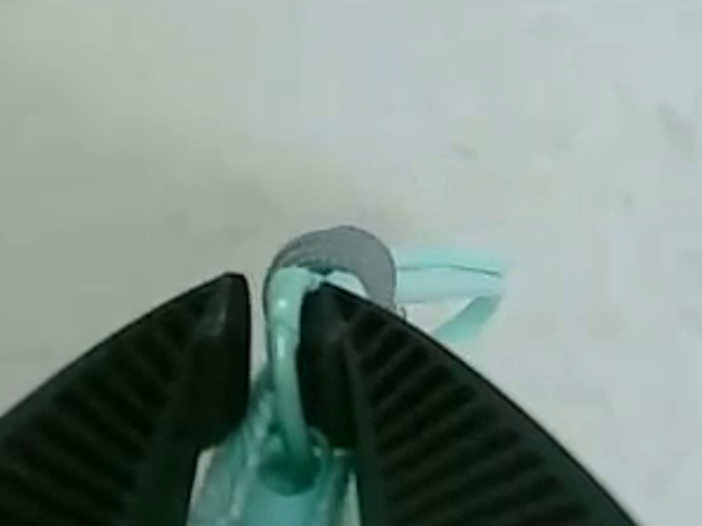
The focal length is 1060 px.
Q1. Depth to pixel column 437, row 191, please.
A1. About 29.2 centimeters from the camera.

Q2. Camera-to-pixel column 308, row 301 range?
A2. It's about 14.0 centimeters away.

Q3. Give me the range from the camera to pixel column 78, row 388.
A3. I'd estimate 11.1 centimeters.

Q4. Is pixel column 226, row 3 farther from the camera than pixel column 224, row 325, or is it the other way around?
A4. That's pixel column 226, row 3.

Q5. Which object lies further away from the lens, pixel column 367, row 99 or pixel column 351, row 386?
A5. Looks like pixel column 367, row 99.

